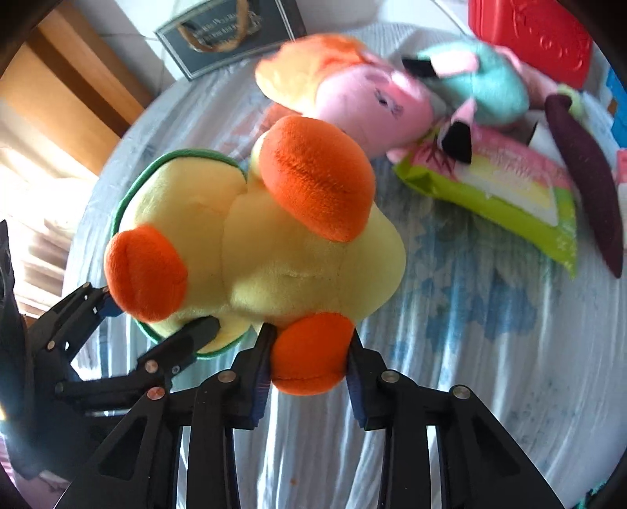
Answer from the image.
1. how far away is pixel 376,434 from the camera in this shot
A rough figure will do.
approximately 13 cm
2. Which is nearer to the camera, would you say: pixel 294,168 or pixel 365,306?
pixel 294,168
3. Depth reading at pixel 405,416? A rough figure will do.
approximately 6 cm
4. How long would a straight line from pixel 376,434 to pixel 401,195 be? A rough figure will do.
approximately 18 cm
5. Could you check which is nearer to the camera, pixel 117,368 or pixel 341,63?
pixel 341,63
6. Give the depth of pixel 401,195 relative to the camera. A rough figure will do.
approximately 18 cm
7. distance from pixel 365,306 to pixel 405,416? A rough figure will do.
approximately 6 cm
